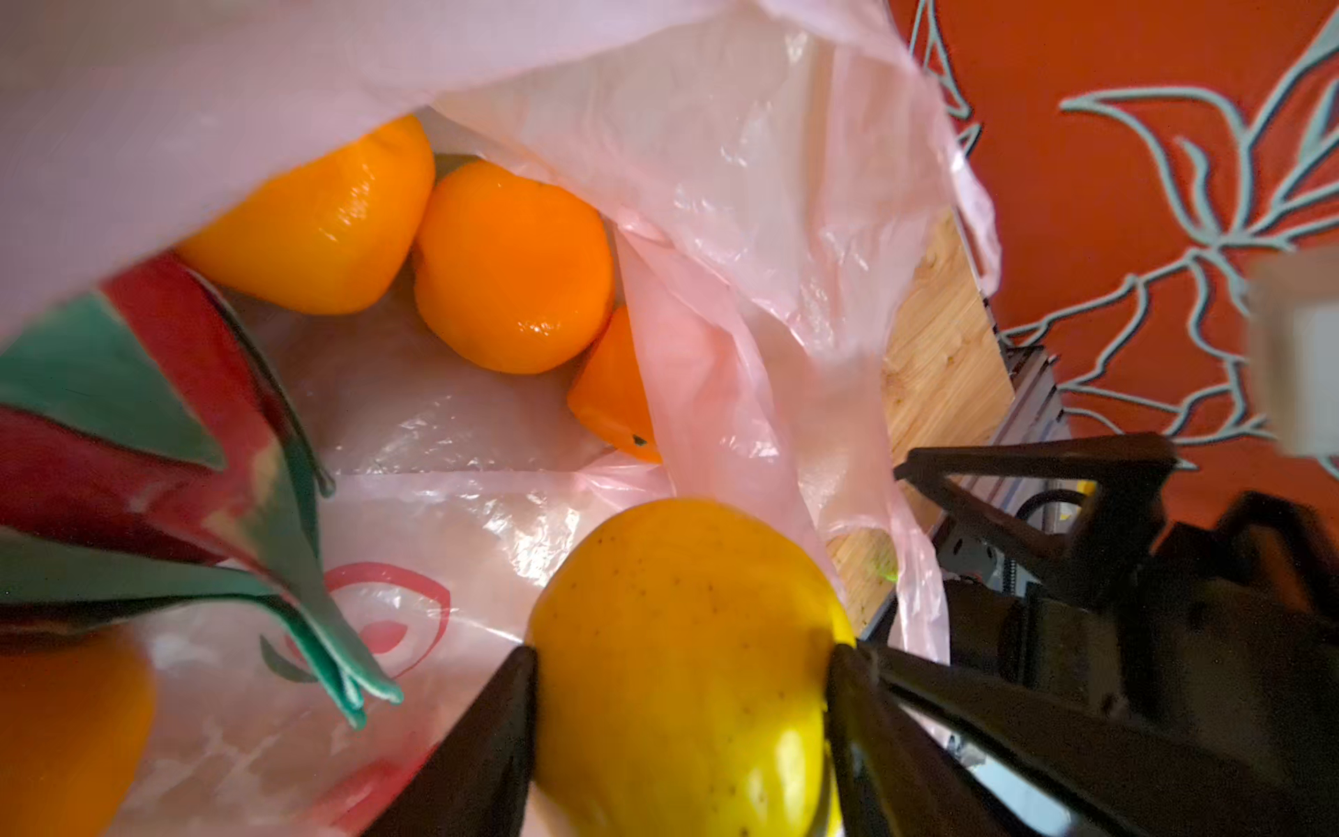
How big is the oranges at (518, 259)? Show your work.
True span: about 6.4 cm
Opposite edges: (480, 367), (545, 184)
Span in the image = sqrt((545 - 480)^2 + (367 - 184)^2) = 194 px
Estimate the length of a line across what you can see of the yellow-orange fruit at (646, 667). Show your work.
True span: about 5.4 cm
Opposite edges: (538, 667), (828, 667)
Span in the image = 828 - 538 = 290 px
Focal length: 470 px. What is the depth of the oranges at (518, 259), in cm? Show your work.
Distance = focal length * true span / span in the image = 470 * 6.4 / 194 = 15.5 cm
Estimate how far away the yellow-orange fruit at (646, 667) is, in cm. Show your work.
Distance = focal length * true span / span in the image = 470 * 5.4 / 290 = 8.8 cm
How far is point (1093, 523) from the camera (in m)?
0.164
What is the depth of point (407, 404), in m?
0.183
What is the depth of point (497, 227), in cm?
15.5
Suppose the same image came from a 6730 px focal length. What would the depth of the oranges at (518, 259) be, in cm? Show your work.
Distance = focal length * true span / span in the image = 6730 * 6.4 / 194 = 222.0 cm
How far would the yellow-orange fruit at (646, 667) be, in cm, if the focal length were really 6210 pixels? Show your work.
Distance = focal length * true span / span in the image = 6210 * 5.4 / 290 = 115.6 cm
